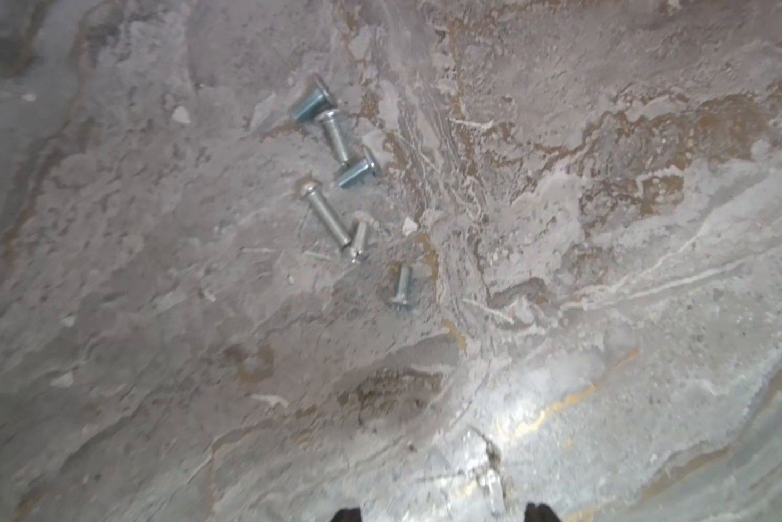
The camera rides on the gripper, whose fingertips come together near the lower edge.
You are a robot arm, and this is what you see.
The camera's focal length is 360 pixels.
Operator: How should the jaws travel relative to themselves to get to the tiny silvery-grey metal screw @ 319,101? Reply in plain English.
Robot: In the tool frame, the tiny silvery-grey metal screw @ 319,101 is offset from the fingertips by 4.2 cm to the left, 9.4 cm up and 7.6 cm forward.
